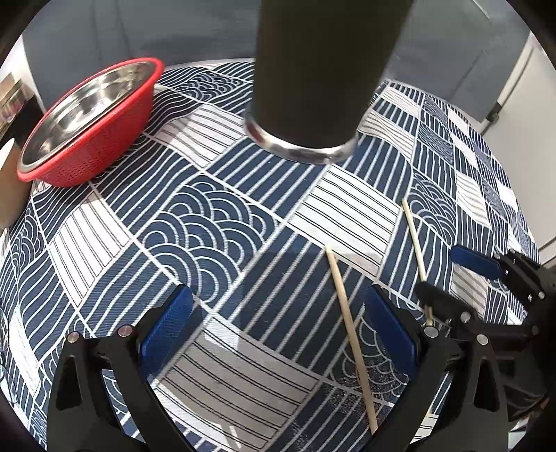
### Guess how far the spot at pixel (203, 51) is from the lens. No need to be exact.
9in

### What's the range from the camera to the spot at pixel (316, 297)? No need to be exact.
5in

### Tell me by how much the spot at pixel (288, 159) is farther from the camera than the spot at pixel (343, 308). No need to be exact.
2in

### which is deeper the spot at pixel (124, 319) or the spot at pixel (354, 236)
the spot at pixel (354, 236)

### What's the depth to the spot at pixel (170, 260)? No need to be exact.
5in

